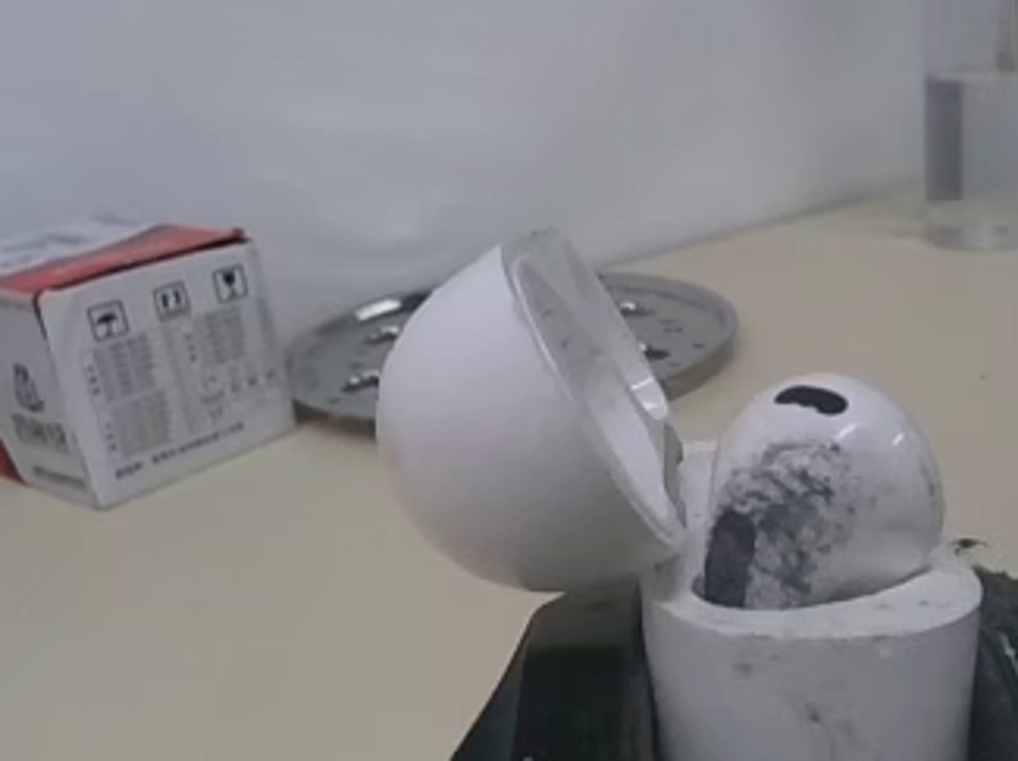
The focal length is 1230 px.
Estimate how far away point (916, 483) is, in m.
0.08
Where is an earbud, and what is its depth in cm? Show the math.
Pixel: (822, 493)
Endpoints: (712, 493), (941, 493)
Span in pixels = 941 - 712 = 229 px
Actual span: about 1.5 cm
Depth = focal length * actual span / span in pixels = 1230 * 1.5 / 229 = 8.1 cm
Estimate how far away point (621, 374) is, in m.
0.08
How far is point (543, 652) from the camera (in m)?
0.08
